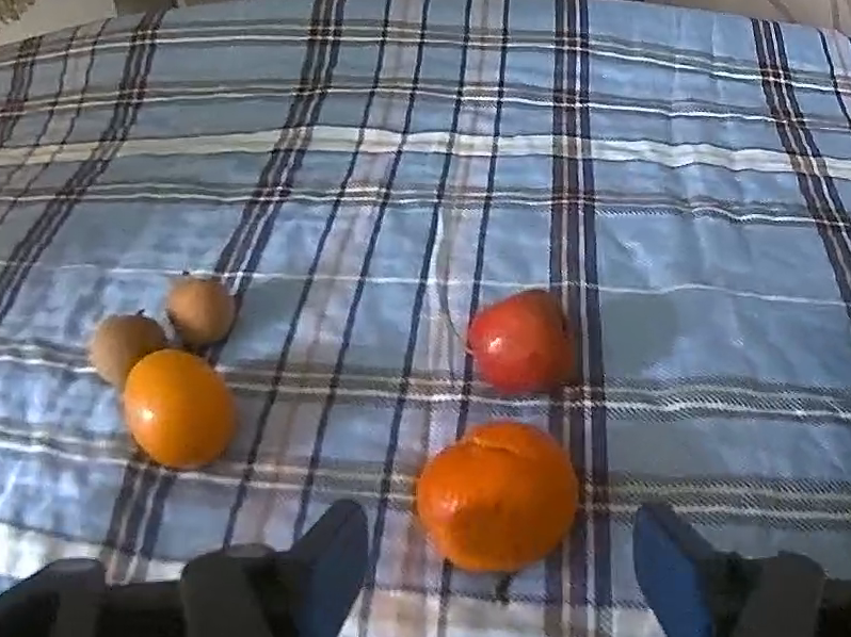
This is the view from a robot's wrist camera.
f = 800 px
Input: the smooth orange at <179, 408> vs the blue plaid cloth at <595, 118>, which is further away
Output: the blue plaid cloth
Input: Which is closer: the red fruit at <523, 342>, the worktop at <446, 172>?
Output: the red fruit
Input: distance from camera to the wrinkled orange at <499, 493>? Round it. Write numbers in words.
Output: seven inches
